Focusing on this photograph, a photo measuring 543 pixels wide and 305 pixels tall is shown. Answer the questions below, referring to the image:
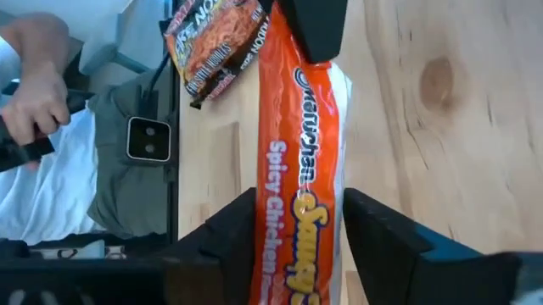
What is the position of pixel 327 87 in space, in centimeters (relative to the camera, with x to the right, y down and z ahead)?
(1.7, -2.2, 9.1)

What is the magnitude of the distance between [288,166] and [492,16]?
0.14m

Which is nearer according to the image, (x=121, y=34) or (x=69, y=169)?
(x=69, y=169)

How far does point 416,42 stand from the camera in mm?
160

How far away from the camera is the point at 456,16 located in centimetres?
14.9

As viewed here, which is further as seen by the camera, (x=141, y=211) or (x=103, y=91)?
(x=103, y=91)

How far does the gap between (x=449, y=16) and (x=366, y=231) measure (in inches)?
5.48

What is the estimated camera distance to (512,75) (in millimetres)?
131

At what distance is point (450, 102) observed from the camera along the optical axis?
14.6 centimetres

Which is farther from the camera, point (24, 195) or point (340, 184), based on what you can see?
point (24, 195)

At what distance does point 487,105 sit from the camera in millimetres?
135

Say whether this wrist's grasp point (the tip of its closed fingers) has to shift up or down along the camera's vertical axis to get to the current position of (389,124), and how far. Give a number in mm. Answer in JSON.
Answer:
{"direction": "up", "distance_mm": 35}

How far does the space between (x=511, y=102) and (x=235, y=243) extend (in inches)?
5.67

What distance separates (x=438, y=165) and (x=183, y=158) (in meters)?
0.24

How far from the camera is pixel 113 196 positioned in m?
0.66

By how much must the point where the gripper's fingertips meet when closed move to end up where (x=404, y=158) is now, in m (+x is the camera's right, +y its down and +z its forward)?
(0.062, -0.015, 0.048)

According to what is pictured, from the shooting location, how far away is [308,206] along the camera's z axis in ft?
0.27

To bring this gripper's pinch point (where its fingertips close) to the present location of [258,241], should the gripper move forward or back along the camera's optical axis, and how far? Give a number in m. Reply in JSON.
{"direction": "back", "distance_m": 0.025}

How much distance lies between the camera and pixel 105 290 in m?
0.04

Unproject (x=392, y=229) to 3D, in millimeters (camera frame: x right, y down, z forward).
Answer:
(30, 19, 70)

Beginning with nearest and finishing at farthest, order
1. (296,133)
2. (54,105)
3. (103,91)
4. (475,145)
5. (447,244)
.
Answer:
(447,244)
(296,133)
(475,145)
(54,105)
(103,91)

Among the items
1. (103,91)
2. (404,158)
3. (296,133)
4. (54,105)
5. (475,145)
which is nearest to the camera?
(296,133)

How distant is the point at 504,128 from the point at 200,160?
0.774 feet

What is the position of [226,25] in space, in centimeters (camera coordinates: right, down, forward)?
(-4.1, -10.5, 22.6)

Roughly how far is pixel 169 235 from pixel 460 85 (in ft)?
0.93

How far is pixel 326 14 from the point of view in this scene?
0.09 metres

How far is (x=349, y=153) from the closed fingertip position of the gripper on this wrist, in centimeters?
8.0
